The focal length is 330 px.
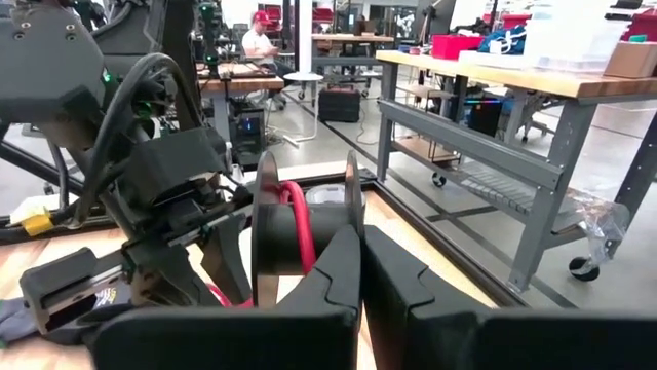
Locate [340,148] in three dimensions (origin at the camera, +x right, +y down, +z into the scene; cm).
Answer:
(13.5, -34.7, 342.8)

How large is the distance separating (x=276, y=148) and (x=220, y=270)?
3182 mm

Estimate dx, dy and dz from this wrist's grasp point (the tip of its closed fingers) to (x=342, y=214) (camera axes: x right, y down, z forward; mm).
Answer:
(-5, -7, 8)

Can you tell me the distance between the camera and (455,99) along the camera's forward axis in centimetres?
213.3

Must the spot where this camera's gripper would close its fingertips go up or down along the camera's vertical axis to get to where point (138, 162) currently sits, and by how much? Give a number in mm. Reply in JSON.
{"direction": "up", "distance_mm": 31}

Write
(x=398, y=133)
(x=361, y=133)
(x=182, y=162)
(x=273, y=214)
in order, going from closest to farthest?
(x=273, y=214) < (x=182, y=162) < (x=398, y=133) < (x=361, y=133)

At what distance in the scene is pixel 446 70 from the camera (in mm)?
1501

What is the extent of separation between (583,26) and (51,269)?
1389 millimetres

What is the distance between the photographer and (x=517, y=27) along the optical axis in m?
1.329

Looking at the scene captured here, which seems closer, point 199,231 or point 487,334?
point 487,334

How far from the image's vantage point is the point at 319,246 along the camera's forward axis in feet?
0.371

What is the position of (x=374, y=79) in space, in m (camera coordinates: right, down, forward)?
(0.777, -1.695, 5.488)

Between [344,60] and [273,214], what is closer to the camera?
[273,214]

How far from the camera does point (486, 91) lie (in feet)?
11.250

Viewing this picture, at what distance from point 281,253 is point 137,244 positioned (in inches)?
6.03

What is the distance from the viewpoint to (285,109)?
481.0 cm

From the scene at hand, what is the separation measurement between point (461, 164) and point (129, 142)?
1.842 meters

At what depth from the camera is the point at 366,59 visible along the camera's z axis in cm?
487.1

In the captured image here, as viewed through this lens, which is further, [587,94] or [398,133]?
[398,133]

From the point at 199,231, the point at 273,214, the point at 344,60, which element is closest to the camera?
the point at 273,214

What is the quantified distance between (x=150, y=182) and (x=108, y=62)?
6.70 inches

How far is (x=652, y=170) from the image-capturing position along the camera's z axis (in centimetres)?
139.8

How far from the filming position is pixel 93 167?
0.680 feet

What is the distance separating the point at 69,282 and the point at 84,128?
0.094 metres

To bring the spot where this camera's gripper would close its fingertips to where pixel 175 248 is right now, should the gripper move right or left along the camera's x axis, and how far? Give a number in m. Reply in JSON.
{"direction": "left", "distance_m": 0.113}

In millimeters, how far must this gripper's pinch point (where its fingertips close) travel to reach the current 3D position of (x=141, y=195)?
171

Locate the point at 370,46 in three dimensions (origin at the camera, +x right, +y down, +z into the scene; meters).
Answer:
(0.650, -2.051, 5.019)
